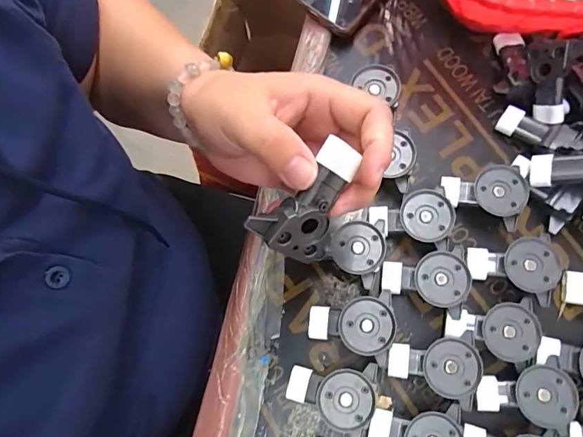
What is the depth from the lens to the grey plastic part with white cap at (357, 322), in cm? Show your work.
Edges: (308, 326), (396, 326)
Physical span parallel to the image plane ≈ 7.1 cm
Apparent span = 396 − 308 = 88 px
Focal length ≈ 410 px
Distance from the camera = focal length × physical span / apparent span = 410 × 7.1 / 88 = 33.1 cm
